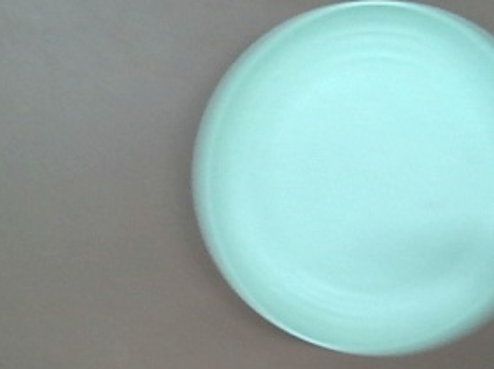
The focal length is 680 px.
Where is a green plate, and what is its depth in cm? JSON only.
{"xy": [379, 175], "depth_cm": 45.4}
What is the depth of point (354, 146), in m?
0.45
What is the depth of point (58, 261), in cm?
47.4
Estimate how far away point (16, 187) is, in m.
0.46
